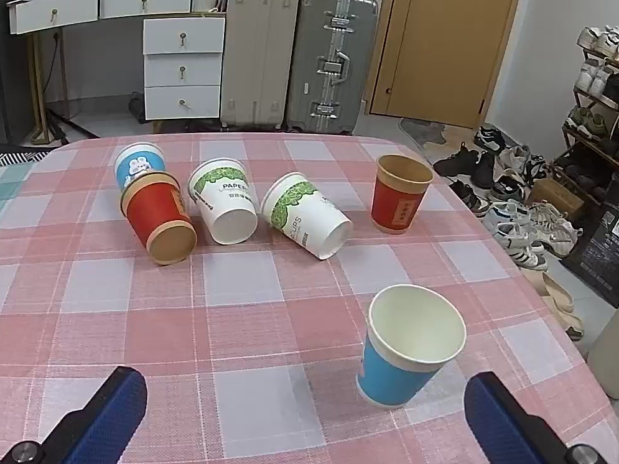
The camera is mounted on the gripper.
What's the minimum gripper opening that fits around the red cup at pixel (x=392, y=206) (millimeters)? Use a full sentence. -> For the red cup at pixel (x=392, y=206), the width is 60 mm.
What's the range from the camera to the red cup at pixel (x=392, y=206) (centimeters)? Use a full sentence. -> The red cup at pixel (x=392, y=206) is at a depth of 46.1 cm.
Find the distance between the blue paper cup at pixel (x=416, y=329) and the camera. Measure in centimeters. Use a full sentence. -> The distance from the camera to the blue paper cup at pixel (x=416, y=329) is 29.0 cm.
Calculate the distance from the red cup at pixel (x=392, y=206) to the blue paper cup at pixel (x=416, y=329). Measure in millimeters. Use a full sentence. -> The Euclidean distance from the red cup at pixel (x=392, y=206) to the blue paper cup at pixel (x=416, y=329) measures 211 mm.
